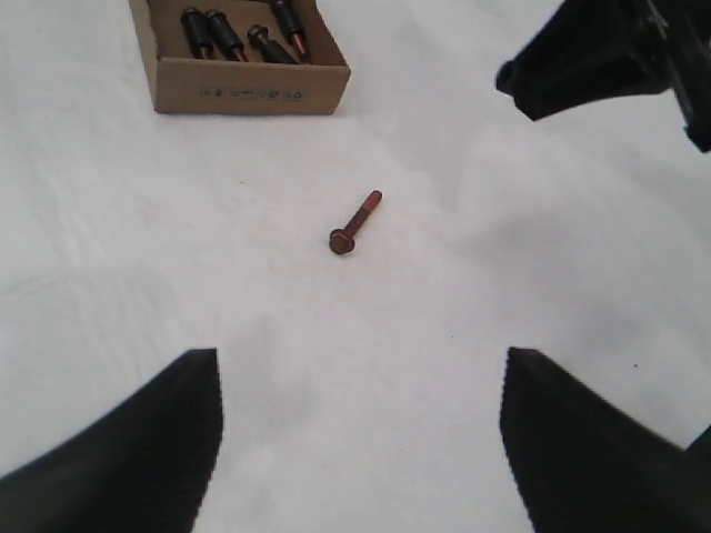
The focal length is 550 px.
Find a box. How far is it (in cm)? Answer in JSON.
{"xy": [251, 87], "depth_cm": 41.3}
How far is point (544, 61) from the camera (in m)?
0.278
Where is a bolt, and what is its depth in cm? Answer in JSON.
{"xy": [353, 223], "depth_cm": 40.6}
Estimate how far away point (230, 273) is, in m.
0.362
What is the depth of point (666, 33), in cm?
22.8
